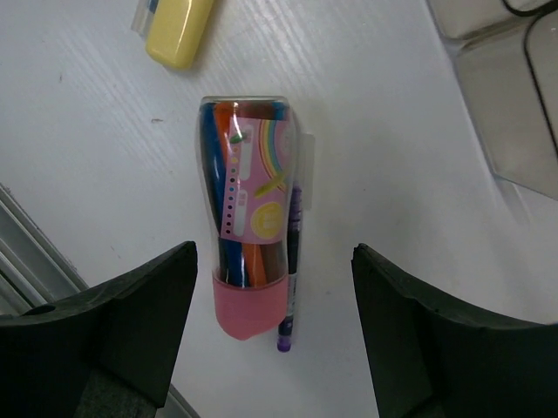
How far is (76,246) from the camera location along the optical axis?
220mm

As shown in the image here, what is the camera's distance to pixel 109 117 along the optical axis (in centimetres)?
19.5

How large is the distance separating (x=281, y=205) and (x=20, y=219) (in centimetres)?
17.6

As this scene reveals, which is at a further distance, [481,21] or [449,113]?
[449,113]

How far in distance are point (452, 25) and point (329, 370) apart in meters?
0.220

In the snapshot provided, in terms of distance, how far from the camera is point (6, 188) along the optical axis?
212 mm

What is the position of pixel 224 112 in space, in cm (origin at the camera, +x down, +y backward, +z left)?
(-4.0, -14.6, 2.7)

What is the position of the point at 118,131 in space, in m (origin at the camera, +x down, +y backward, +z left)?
(-0.043, -0.197, 0.098)

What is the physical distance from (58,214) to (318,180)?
0.541ft

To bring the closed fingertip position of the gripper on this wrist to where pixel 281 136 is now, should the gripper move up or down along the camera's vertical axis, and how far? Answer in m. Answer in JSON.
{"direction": "up", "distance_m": 0.051}

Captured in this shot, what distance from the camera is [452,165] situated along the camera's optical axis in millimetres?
189

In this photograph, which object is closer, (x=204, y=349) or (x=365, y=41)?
(x=365, y=41)

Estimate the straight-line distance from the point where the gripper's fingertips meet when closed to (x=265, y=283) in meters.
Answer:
0.034

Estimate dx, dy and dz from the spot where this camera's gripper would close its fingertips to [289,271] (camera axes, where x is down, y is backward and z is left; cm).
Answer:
(2.0, -5.7, -0.8)

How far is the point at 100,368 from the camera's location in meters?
0.074

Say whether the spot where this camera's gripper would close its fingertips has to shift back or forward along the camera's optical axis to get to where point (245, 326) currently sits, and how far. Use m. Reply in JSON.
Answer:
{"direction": "forward", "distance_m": 0.033}

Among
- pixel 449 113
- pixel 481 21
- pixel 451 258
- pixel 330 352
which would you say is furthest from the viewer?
pixel 330 352

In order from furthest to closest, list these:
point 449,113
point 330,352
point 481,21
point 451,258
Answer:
point 330,352
point 451,258
point 449,113
point 481,21

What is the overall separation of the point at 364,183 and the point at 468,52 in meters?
0.082

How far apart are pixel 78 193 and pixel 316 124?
0.497 feet

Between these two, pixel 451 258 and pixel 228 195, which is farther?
pixel 451 258

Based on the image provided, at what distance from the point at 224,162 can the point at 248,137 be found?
16mm

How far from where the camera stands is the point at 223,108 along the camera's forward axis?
14.7 centimetres

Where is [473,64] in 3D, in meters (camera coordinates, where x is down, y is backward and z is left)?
(-0.068, -0.163, -0.090)

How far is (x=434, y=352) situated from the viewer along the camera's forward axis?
6.6 centimetres

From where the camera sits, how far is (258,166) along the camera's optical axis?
15.4 cm

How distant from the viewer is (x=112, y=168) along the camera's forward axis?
0.667 feet
